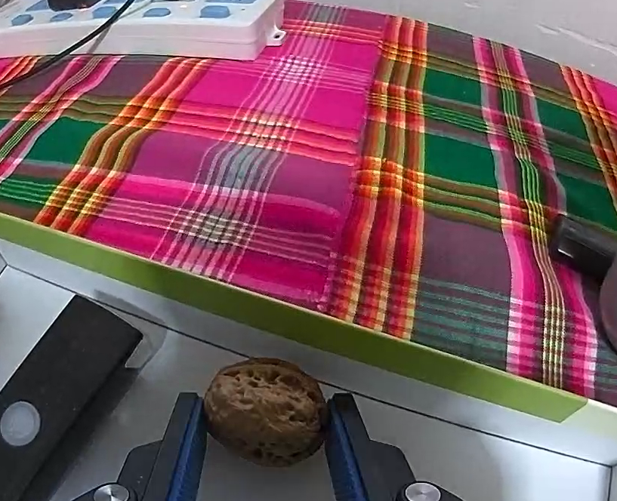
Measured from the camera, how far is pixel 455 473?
0.118 m

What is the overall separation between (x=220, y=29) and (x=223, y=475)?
23.9cm

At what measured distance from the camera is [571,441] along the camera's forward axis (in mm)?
114

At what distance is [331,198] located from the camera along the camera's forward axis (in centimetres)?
18.9

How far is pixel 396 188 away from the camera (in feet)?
0.639

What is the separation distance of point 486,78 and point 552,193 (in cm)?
11.2

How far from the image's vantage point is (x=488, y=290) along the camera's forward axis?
0.162 meters

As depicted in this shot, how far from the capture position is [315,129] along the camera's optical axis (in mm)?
223

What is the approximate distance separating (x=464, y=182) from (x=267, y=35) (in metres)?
0.160

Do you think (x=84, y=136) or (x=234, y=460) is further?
(x=84, y=136)

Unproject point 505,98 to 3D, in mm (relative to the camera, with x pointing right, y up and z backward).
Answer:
(125, 97, -264)

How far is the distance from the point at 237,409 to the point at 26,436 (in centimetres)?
5.6

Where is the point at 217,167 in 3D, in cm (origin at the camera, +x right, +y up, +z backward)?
(-3.9, 3.6, -19.6)

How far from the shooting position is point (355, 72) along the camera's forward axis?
0.264 m

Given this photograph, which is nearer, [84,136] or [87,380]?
[87,380]

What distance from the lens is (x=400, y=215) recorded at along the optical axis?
185mm

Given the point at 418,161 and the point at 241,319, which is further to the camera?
the point at 418,161
